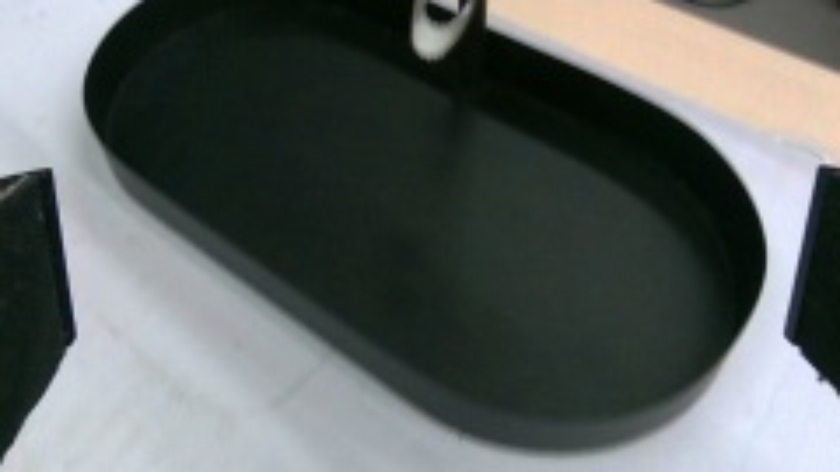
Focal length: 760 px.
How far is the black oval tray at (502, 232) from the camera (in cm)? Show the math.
Real size ≈ 29.5 cm
Edge pixels: (110, 34), (724, 355)
Size in pixels = sqrt((724 - 110)^2 + (355 - 34)^2) = 693 px
Distance from the camera = focal length * real size / size in pixels = 760 * 29.5 / 693 = 32.4 cm
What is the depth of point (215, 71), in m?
0.378
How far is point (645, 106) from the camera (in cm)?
30.8
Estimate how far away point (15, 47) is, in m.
0.405
